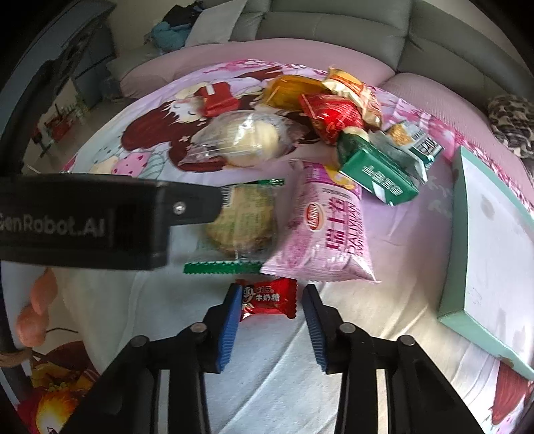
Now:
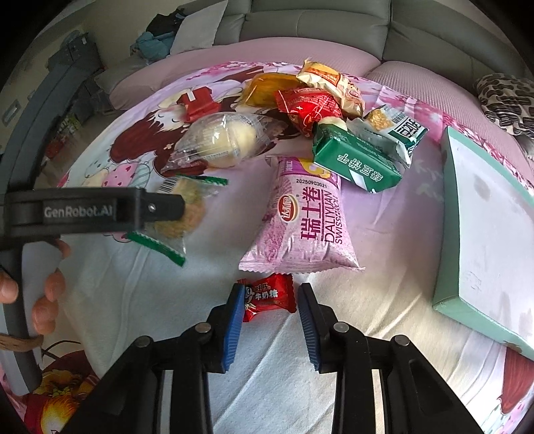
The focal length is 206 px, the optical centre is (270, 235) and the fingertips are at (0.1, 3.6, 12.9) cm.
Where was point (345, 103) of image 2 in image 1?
[366, 114]
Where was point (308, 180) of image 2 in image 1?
[333, 190]
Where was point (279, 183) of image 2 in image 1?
[306, 190]
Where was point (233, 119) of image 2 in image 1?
[259, 119]
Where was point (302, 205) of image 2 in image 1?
[328, 215]
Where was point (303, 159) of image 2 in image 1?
[328, 167]
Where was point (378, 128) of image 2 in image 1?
[399, 143]
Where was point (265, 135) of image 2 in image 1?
[288, 137]
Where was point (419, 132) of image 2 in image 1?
[436, 151]
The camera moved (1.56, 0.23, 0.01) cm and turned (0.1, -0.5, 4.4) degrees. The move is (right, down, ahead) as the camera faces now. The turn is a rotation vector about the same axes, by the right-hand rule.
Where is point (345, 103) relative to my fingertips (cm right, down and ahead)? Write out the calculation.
Match in image 1: (366, 114)
Lens distortion: too large to triangulate
Estimated depth ≈ 19.0 cm
Right of the camera ≈ 8.6 cm
Down from the camera ≈ -15.2 cm
From the fingertips = (right, down, depth) − fingertips = (8.6, -15.2, 19.0) − (0.1, 3.6, 12.9) = (8.5, -18.8, 6.1) cm
Would the fingertips close on that exact spot? no
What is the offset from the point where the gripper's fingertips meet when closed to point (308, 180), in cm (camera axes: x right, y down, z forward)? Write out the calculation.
Match in image 1: (333, 190)
Lens distortion: too large to triangulate
Estimated depth ≈ 12.2 cm
Right of the camera ≈ 2.3 cm
Down from the camera ≈ -3.4 cm
From the fingertips = (right, down, depth) − fingertips = (2.3, -3.4, 12.2) − (0.1, 3.6, 12.9) = (2.2, -7.0, -0.7) cm
Would the fingertips close on that exact spot? no
